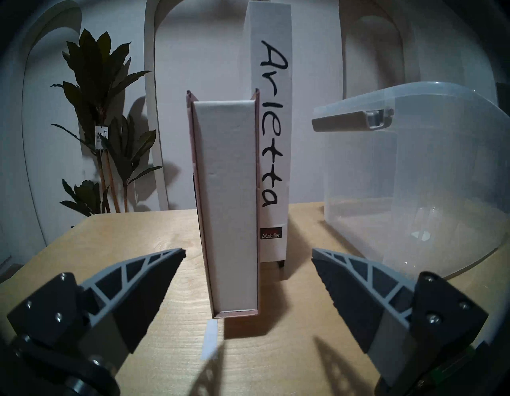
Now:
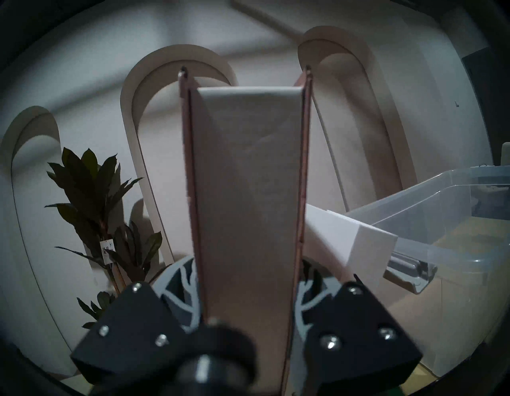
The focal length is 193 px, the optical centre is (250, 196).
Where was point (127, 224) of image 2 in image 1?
[126, 116]
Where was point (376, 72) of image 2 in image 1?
[411, 48]
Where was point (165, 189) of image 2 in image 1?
[168, 95]
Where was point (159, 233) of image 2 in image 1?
[153, 132]
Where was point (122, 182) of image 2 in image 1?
[129, 73]
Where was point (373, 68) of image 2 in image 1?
[409, 42]
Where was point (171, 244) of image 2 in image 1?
[162, 150]
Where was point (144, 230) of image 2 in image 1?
[139, 128]
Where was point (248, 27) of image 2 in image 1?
out of view
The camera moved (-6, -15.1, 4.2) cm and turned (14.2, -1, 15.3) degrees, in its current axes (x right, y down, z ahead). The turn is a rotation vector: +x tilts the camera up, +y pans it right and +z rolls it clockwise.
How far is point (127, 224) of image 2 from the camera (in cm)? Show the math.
Same point in image 1: (126, 116)
Lens distortion: too large to triangulate
Depth ≈ 113.2 cm
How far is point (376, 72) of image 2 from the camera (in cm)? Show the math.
Same point in image 1: (411, 48)
Lens distortion: too large to triangulate
Depth ≈ 153.2 cm
